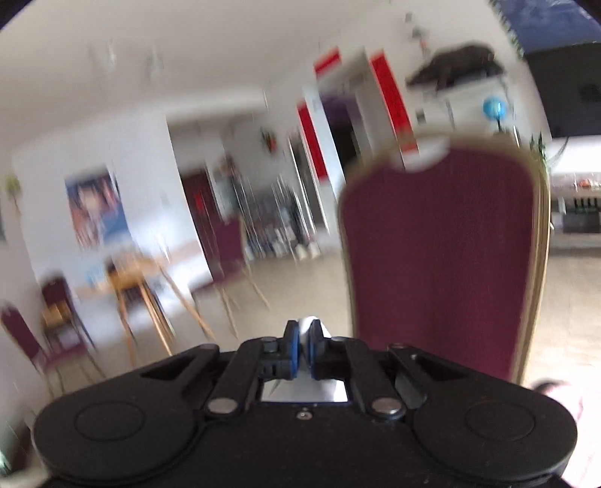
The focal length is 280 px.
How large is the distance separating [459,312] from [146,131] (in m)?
3.774

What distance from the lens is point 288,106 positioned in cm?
353.7

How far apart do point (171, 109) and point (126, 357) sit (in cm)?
306.9

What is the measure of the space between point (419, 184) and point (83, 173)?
11.770 ft

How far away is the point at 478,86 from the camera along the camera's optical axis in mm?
1566

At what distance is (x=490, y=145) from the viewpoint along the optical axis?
29.2cm

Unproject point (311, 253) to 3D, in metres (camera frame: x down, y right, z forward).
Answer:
(-0.079, 0.082, 3.871)

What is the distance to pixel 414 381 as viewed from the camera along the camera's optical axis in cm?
6.6

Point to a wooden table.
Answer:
(132, 278)

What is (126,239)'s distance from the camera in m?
2.818

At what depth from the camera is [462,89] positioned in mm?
1684

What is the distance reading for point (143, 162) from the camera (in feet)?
9.488

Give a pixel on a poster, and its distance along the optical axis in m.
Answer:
(96, 210), 2.567 m

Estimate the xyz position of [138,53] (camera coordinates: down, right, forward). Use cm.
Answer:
(-202.4, -165.1, 180.1)

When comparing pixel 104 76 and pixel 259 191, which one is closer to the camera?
pixel 104 76

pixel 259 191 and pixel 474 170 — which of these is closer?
pixel 474 170

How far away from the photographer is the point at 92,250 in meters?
2.562

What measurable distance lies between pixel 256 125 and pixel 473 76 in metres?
3.531

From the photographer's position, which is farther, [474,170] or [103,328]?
[103,328]
